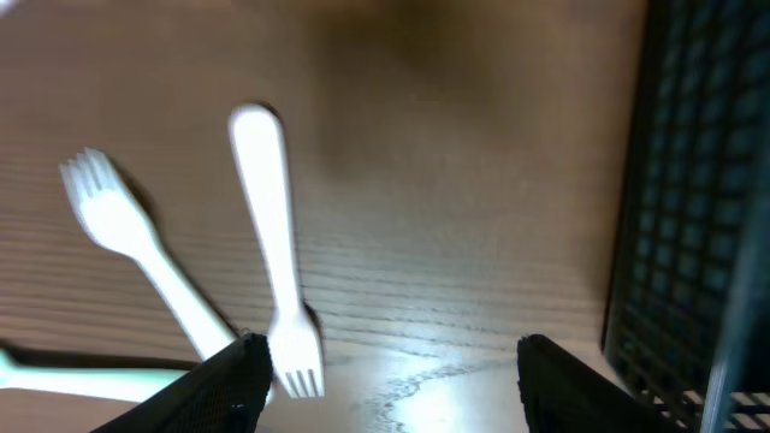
Along the approach direction, how far must the gripper still advance to reach the black basket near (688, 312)? Give it in centimeters. Tell me briefly. Approximately 4.7 centimeters.
How much do the fingers need to go left or right to get in line with the black basket? Give it in centimeters. Tell me briefly. Around 11.6 centimeters to the right.
